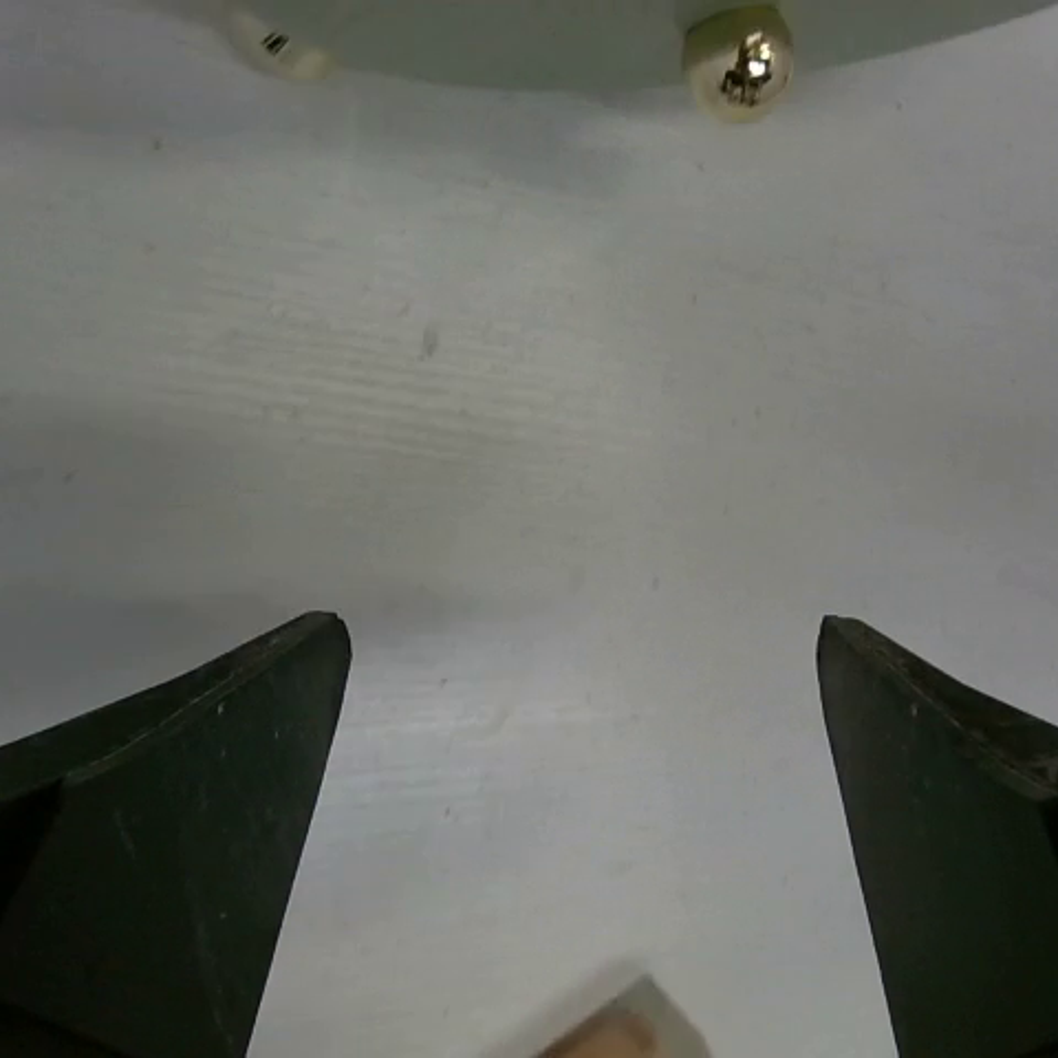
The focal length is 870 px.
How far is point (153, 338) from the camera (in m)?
0.18
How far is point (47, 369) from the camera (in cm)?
17.5
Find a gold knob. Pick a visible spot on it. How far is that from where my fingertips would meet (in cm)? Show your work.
Where the fingertips would meet: pixel (578, 635), depth ≈ 14.9 cm
Gold knob: pixel (737, 49), depth ≈ 16.5 cm
Ahead = object depth − fingertip depth = 16.5 − 14.9 = 1.6 cm
Right of the fingertips ≈ 3.0 cm
Down from the fingertips ≈ -11.0 cm
Distance = √(ahead² + right² + down²) = √(1.6² + 3.0² + (-11.0)²) = 11.5 cm
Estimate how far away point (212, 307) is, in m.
0.19
